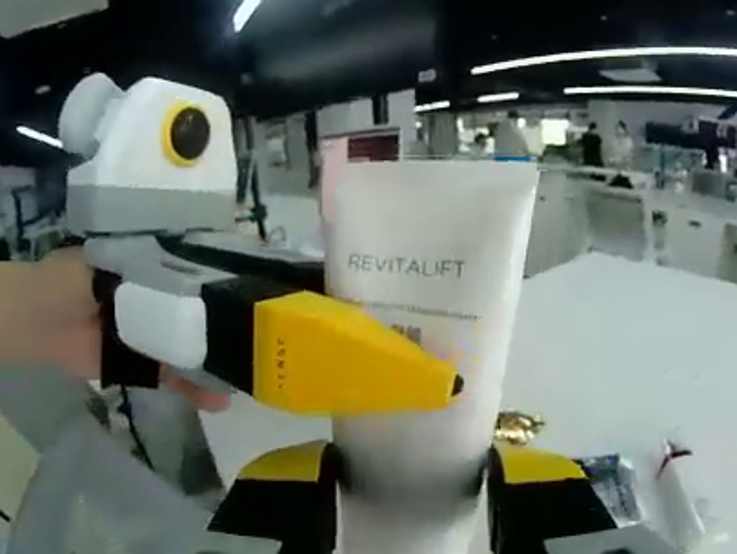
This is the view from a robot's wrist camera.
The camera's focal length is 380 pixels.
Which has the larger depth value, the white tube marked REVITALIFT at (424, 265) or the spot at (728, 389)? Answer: spot at (728, 389)
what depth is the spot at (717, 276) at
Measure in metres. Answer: 1.590
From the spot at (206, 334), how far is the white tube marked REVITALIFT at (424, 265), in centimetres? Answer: 6.2
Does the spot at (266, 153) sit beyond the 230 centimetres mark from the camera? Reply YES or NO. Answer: YES
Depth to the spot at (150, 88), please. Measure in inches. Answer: 4.8
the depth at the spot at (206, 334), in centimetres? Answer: 9.9
